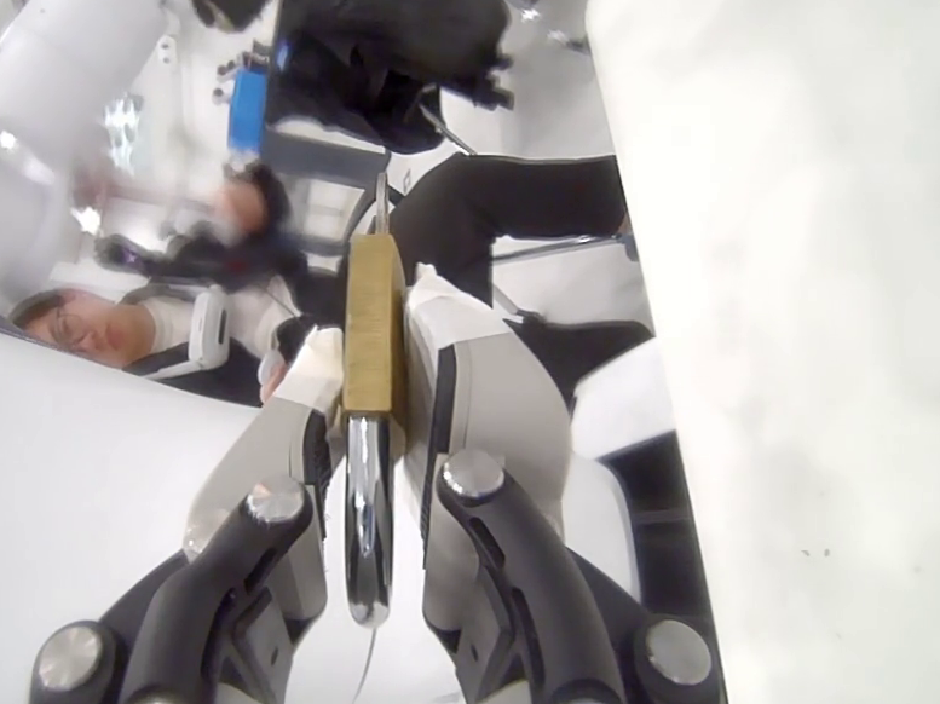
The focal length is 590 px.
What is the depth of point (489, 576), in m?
0.076
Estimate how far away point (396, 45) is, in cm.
143.0
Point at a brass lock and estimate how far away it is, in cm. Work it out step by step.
Location: (372, 309)
Edges: (374, 231), (374, 625)
Apparent size = 625 - 231 = 394 px
True size ≈ 7.4 cm
Distance from the camera = focal length × true size / apparent size = 590 × 7.4 / 394 = 11.1 cm
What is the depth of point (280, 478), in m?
0.088
